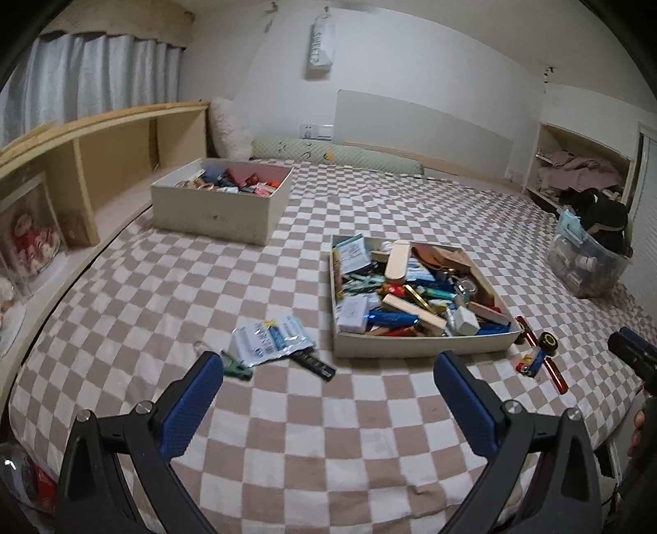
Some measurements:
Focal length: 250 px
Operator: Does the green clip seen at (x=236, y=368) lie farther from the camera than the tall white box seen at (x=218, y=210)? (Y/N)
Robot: N.
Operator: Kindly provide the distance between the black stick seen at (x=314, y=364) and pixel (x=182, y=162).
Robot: 105.2 cm.
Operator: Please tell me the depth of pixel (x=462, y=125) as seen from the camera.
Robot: 110.3 cm.
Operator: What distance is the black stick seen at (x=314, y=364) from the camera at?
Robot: 29.8 cm.
